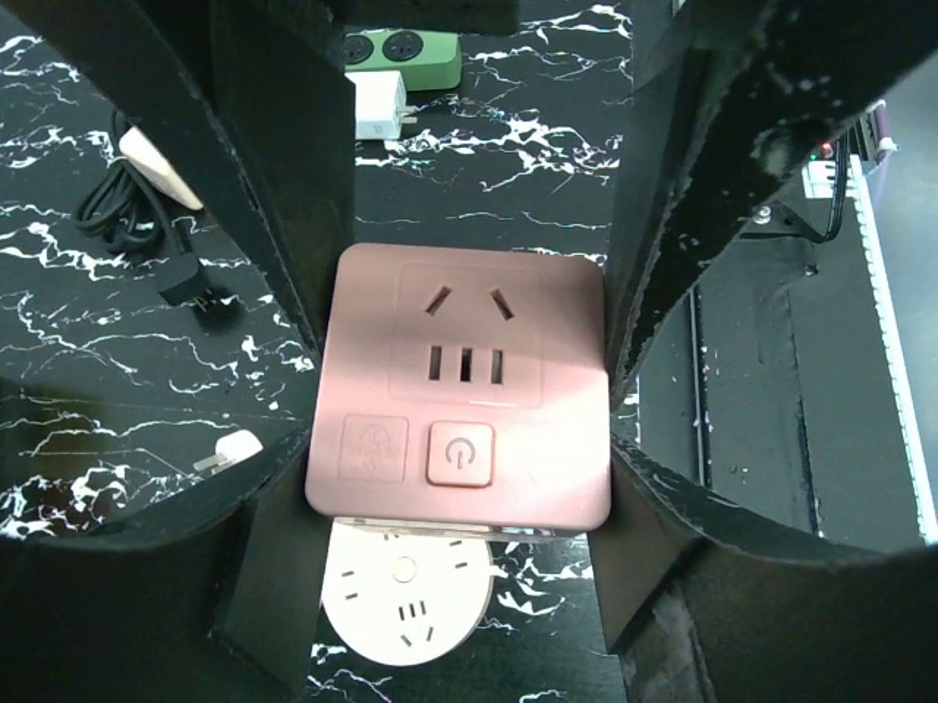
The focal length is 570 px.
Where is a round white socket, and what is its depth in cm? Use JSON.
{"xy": [405, 596], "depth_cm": 32.5}
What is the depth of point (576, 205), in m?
0.453
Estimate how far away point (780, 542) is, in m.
0.072
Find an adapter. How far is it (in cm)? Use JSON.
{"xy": [463, 402], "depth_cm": 11.4}
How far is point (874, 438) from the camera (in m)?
0.357
